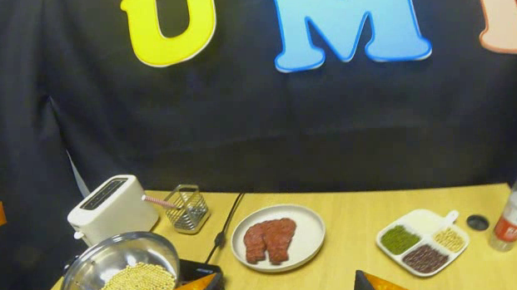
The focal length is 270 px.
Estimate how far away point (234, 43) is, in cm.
56.6
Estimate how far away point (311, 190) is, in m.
0.73
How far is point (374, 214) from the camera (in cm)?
58.0
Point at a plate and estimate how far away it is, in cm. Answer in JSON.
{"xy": [306, 243], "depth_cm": 52.6}
